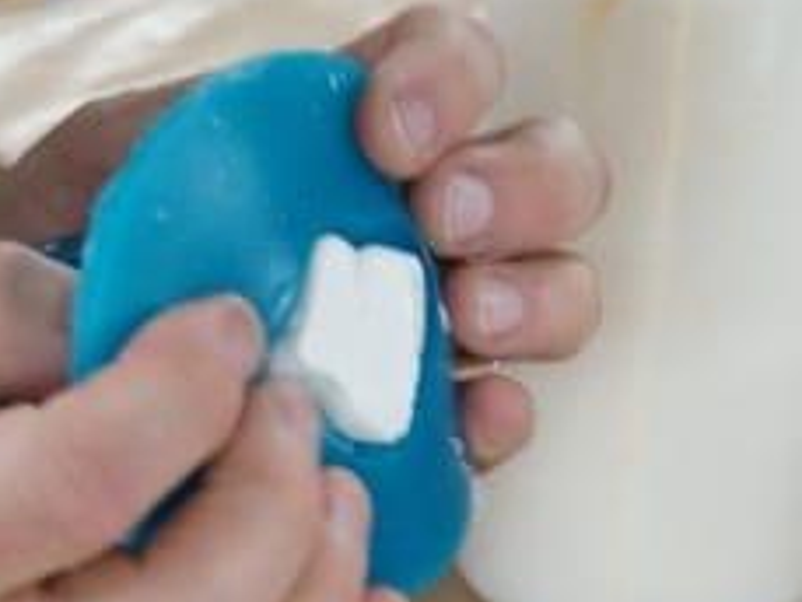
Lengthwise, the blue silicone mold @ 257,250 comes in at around 115 mm.
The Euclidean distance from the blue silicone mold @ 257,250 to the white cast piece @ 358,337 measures 32 mm.
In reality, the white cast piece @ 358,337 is 32 mm wide.
